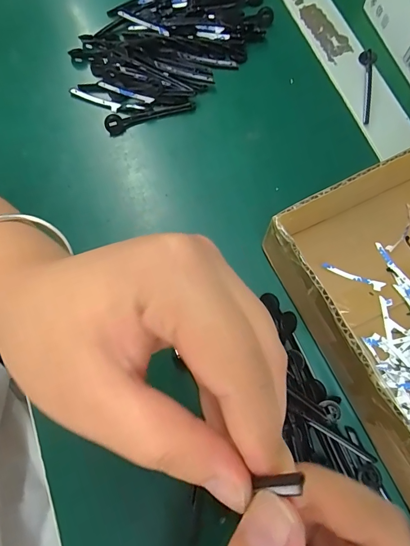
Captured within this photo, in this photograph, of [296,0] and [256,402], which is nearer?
[256,402]

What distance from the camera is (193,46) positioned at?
30.6cm

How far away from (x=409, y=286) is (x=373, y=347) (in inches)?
1.89

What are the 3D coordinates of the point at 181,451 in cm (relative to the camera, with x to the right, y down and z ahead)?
(-0.7, 5.0, 10.1)

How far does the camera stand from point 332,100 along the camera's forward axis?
29.6cm

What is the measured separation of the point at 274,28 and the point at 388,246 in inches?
8.58

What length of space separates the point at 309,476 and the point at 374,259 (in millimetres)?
172

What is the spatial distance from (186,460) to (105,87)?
0.29 m

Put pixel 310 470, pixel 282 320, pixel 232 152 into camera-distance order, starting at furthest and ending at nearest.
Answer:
pixel 232 152, pixel 282 320, pixel 310 470

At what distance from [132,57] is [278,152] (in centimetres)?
14.4

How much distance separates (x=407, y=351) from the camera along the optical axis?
0.763 feet

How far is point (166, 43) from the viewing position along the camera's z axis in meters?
0.30

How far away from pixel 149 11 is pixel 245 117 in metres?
0.14

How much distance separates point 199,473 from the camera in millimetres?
102

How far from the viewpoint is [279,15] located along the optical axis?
32.2cm

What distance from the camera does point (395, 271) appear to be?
0.25 meters

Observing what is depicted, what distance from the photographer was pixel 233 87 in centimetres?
30.3

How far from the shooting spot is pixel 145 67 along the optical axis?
0.969ft

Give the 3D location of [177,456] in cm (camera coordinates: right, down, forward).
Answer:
(-0.8, 5.2, 10.0)

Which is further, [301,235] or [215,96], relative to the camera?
[215,96]

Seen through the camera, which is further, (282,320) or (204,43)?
(204,43)

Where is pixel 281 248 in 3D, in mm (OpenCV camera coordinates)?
(47, -15, 220)

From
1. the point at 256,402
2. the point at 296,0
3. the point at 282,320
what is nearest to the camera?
the point at 256,402
